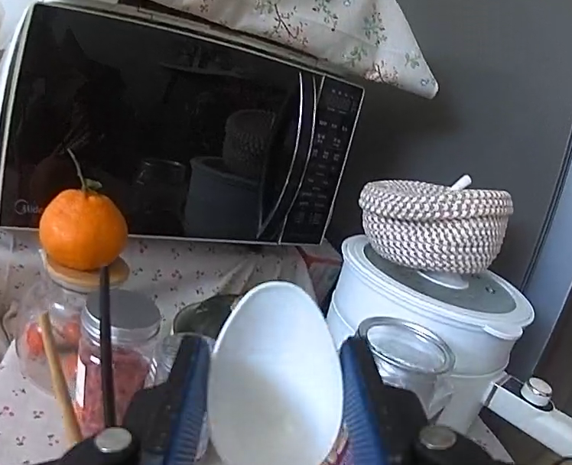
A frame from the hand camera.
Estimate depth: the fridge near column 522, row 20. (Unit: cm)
Close to 60.3 cm.
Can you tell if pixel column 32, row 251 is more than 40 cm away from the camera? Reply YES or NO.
YES
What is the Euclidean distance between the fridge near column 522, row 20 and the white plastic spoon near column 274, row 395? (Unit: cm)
Best guess: 70.7 cm.
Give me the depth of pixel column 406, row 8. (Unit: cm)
Pixel column 406, row 8 sits about 79.4 cm away.
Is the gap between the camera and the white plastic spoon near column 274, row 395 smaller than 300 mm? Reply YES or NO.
YES
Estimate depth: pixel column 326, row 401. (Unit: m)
0.123 m, roughly.
